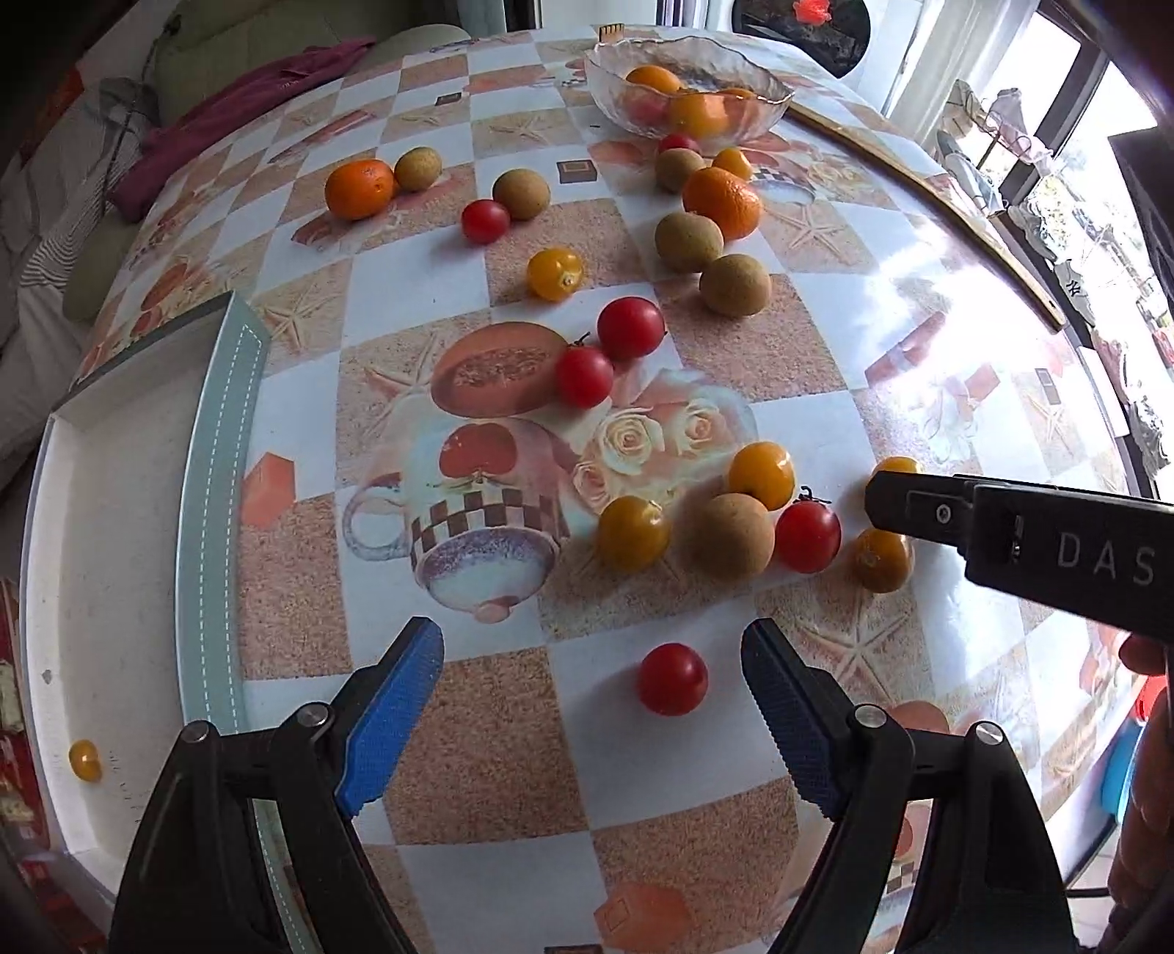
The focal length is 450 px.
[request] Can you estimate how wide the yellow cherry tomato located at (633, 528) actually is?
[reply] about 0.02 m
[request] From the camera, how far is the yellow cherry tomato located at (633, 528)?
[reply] about 0.12 m
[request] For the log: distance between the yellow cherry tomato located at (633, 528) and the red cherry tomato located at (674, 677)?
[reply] about 0.04 m
